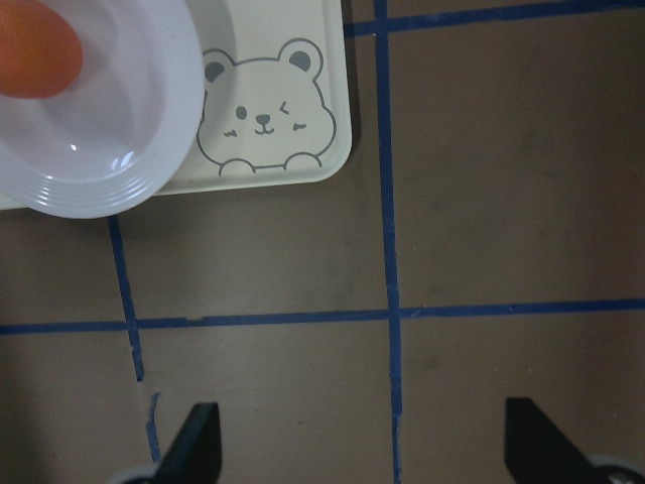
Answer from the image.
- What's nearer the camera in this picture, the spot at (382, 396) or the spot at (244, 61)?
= spot at (244, 61)
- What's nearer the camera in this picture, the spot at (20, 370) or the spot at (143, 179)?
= spot at (143, 179)
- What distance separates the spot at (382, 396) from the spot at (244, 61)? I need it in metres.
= 0.319
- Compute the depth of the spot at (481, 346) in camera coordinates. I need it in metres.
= 0.417
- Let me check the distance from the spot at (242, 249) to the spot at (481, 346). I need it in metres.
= 0.229
